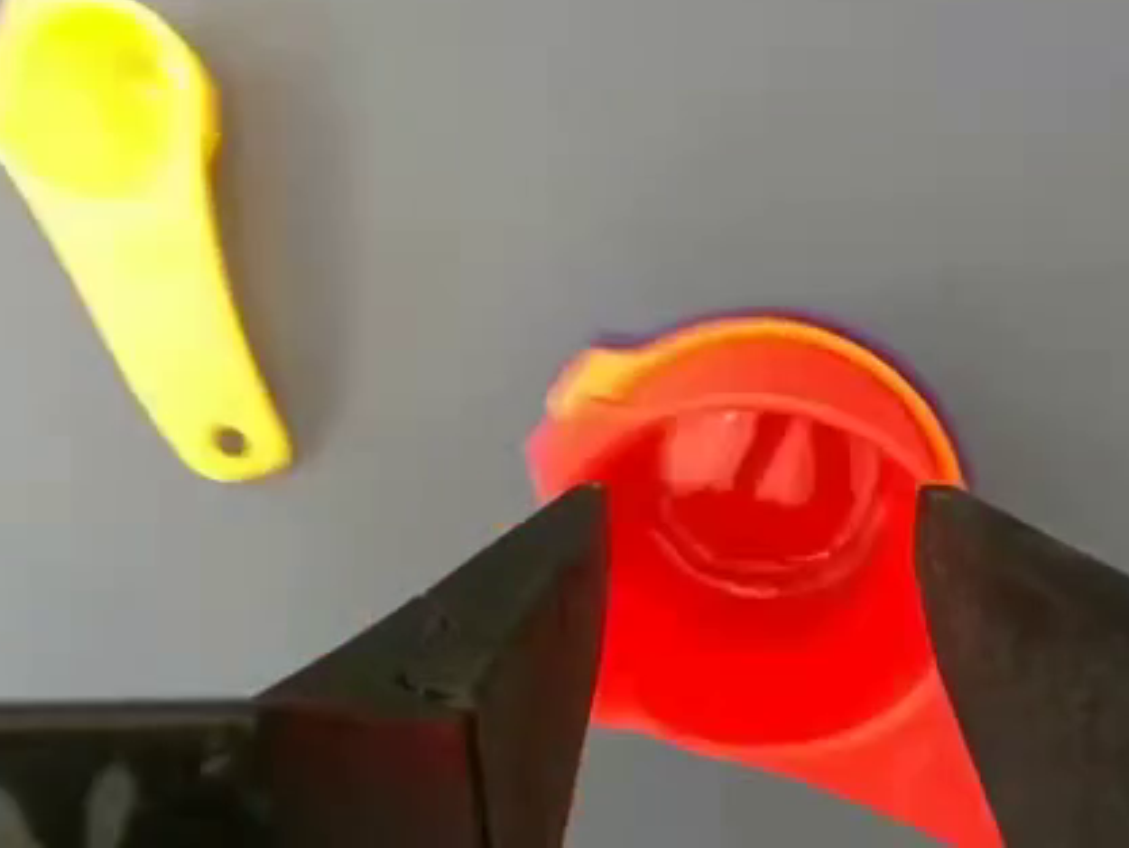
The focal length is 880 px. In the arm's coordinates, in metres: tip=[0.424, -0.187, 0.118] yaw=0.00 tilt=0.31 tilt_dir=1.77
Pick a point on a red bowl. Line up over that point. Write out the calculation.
Red bowl: pixel (754, 502)
Going straight down, the gripper lands at: (757, 439)
Offset right in the image ≈ 0.000 m
Offset up in the image ≈ -0.014 m
Image right, in the arm's axes = (cos(yaw), sin(yaw)) = (cos(0.00), sin(0.00)) = (1.000, 0.000)
Image up, in the arm's axes = (-sin(yaw), cos(yaw)) = (0.000, 1.000)
Move = offset right × image right + offset up × image up = 0.000 × (1.000, 0.000) + (-0.014) × (0.000, 1.000) = (0.000, -0.014) m
Goal = tip + move = (0.424, -0.187) + (0.000, -0.014) = (0.424, -0.201) m
Distance to move = √(0.000² + (-0.014)²) = 0.014 m
Lined up already (within 0.02 m)? 0.014 < 0.02, so yes
